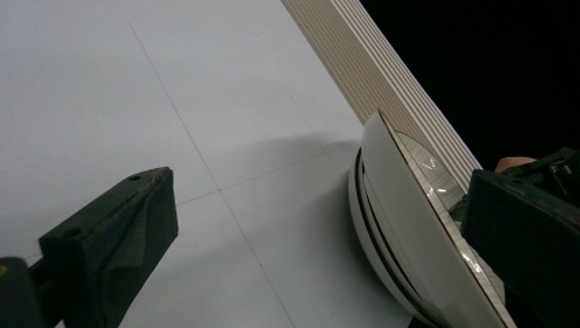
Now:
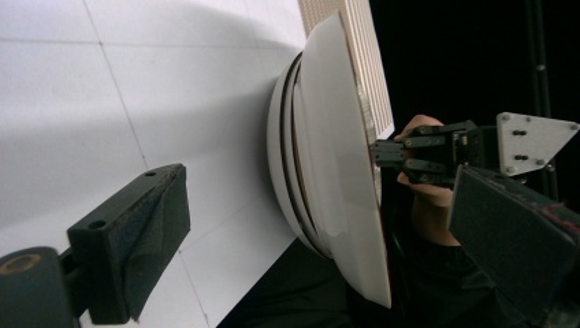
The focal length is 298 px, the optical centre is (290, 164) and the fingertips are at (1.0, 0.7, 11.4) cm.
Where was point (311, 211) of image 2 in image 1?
[413, 285]
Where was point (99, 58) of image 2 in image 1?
[220, 200]
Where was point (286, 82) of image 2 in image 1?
[356, 173]
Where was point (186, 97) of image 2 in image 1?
[281, 209]
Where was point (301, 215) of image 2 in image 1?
[408, 291]
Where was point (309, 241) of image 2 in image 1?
[426, 316]
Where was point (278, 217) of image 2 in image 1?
[388, 300]
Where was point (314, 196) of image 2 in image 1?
[408, 267]
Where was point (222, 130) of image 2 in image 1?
[314, 227]
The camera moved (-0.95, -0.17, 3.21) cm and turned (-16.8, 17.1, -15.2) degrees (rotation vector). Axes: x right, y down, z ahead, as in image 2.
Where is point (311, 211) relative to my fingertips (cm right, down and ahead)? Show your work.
In image 1: (413, 285)
Lens distortion: small
With the camera's turn undone = (413, 285) rotated by (16.8, -17.1, 15.2) degrees = (293, 201)
Shift in x = 293 - 311 = -18 px
Pixels from centre = 293 - 290 = 3 px
Depth = (focal length * move right - pixels from centre * move ahead) / shift = (298 * (-0.95) - 3 * 3.21) / (-18) = (-283.1 - 9.63) / (-18) = -292.73 / (-18) = 16.3 cm
Right of the camera = (x - centre x) * depth / focal length = (311 - 290) * 16.3 / 298 = 1.1 cm
Down from the camera = (y - centre y) * depth / focal length = (211 - 164) * 16.3 / 298 = 2.6 cm
Offset = (right, down, depth) - fingertips = (1.1, 2.6, 16.3) - (1.0, 0.7, 11.4) = (0.1, 1.9, 4.9) cm
Between the fingers? no
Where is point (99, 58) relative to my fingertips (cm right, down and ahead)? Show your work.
In image 1: (220, 200)
Lens distortion: small, but there's too little parallax to triangulate reliably
Depth by eye ~ 12.6 cm
Right of the camera ~ -8.2 cm
Down from the camera ~ -4.6 cm
Offset = (right, down, depth) - fingertips = (-8.2, -4.6, 12.6) - (1.0, 0.7, 11.4) = (-9.2, -5.3, 1.2) cm
Between the fingers? no
